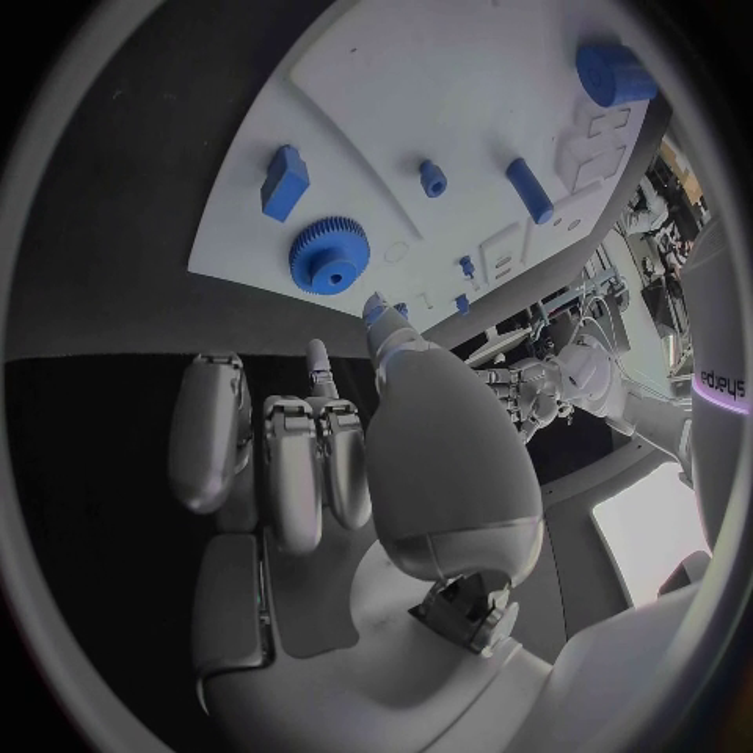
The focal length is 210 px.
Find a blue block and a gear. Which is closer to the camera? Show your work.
Blue block: pixel (284, 179), depth ≈ 6.7 cm
Gear: pixel (330, 256), depth ≈ 12.7 cm
Compare the depths: 6.7 < 12.7
Answer: blue block
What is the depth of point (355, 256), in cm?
14.2
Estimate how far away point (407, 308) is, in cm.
28.6
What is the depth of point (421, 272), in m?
0.216
